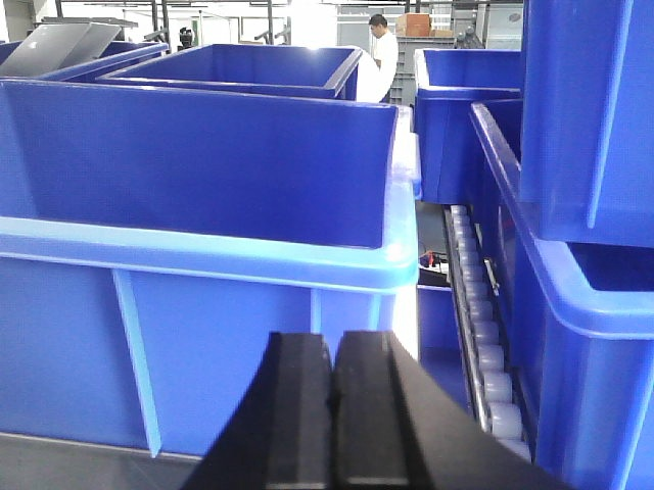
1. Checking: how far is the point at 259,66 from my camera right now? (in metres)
It's 1.098 metres away.
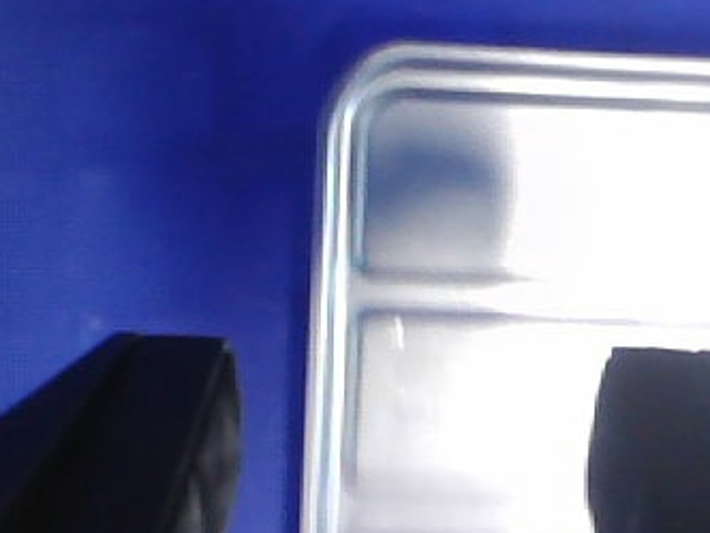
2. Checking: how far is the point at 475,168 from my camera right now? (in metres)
It's 0.199 metres away.
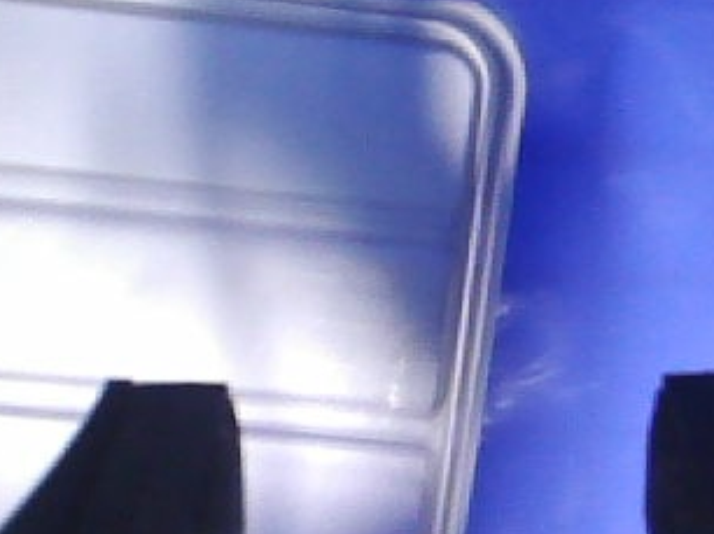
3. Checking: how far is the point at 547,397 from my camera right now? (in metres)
It's 0.251 metres away.
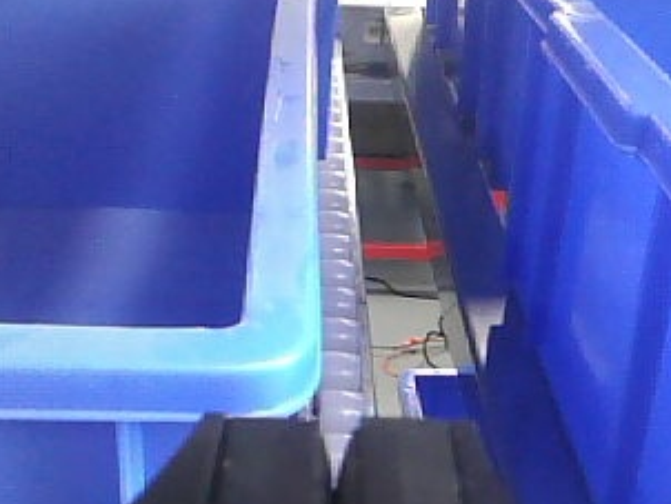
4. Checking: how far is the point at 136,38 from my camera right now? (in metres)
It's 0.650 metres away.
